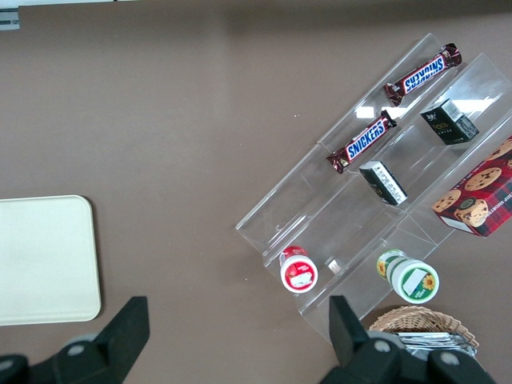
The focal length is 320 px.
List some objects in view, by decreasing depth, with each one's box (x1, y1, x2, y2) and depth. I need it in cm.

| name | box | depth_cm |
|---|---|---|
| chocolate bar | [326, 110, 397, 174] | 54.1 |
| small black box | [421, 99, 479, 145] | 47.6 |
| chocolate bar | [359, 161, 407, 206] | 45.7 |
| white container with red lid | [279, 246, 318, 294] | 41.4 |
| white container with green label | [377, 250, 439, 304] | 37.9 |

